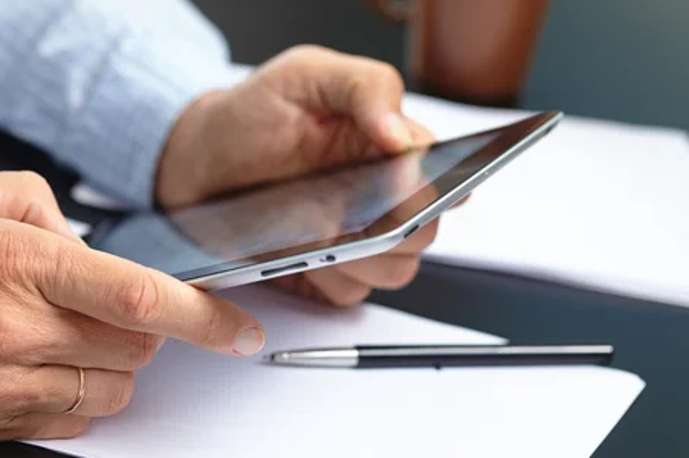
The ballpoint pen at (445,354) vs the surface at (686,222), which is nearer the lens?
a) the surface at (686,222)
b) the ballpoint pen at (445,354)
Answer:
b
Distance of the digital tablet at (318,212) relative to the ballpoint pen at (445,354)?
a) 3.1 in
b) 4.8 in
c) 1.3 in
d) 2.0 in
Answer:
a
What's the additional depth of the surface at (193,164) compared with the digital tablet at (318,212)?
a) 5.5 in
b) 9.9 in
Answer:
a
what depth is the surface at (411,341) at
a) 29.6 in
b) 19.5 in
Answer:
a
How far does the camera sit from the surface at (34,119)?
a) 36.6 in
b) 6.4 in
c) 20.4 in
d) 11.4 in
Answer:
a
